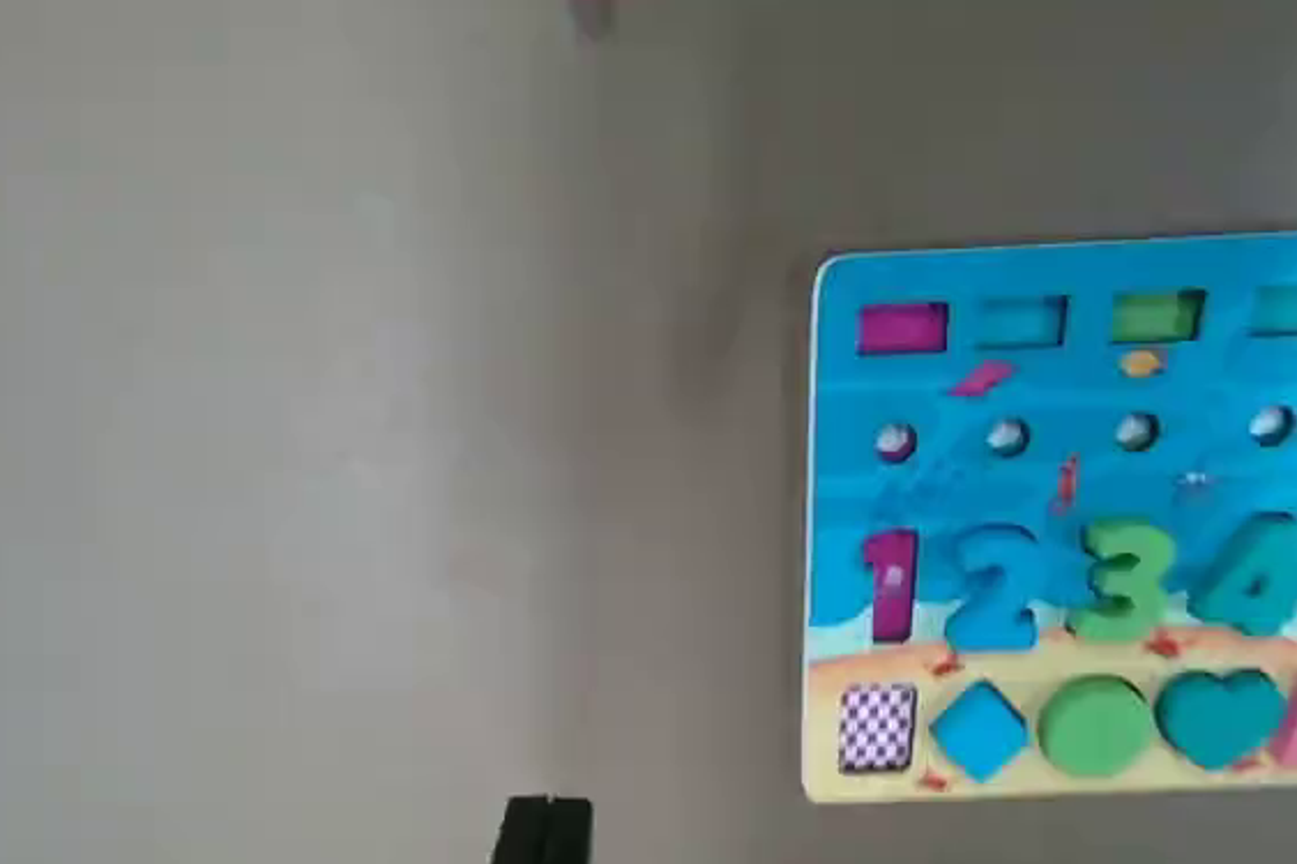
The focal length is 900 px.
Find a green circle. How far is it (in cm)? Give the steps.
Position in the image: (1095, 726)
Edge pixels: (1055, 765), (1133, 687)
Size in pixels = sqrt((1133 - 1055)**2 + (765 - 687)**2) = 110 px
True size ~ 3.6 cm
Distance = focal length * true size / size in pixels = 900 * 3.6 / 110 = 29.5 cm
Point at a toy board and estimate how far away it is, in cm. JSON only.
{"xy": [1070, 464], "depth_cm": 26.5}
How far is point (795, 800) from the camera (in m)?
0.312
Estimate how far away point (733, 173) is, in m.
0.244
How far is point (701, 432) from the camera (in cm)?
26.9
